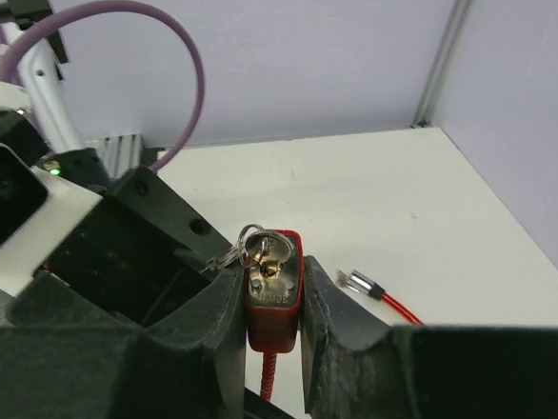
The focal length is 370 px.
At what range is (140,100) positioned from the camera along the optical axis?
82.3 centimetres

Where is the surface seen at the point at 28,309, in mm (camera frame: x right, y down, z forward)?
(-96, 38, 140)

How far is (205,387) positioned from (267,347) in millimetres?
72

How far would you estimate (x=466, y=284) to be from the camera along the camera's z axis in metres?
0.632

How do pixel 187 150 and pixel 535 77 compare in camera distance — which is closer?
pixel 535 77

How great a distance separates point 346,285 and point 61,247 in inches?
20.21

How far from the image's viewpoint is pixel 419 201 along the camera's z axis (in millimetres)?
764

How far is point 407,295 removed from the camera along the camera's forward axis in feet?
2.005

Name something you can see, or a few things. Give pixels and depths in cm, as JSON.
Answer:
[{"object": "red padlock", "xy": [274, 302], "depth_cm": 12.0}, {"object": "silver key", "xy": [276, 248], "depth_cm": 13.0}]

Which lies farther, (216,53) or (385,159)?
(385,159)

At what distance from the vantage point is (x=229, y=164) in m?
0.823

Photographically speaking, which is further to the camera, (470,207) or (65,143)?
(470,207)

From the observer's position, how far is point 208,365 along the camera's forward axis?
0.064 meters

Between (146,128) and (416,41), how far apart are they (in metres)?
0.653

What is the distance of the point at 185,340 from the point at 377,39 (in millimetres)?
891

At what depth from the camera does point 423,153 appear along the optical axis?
0.874 m

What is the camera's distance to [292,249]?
12.9 cm

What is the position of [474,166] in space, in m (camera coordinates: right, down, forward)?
(0.443, -0.098, 0.841)
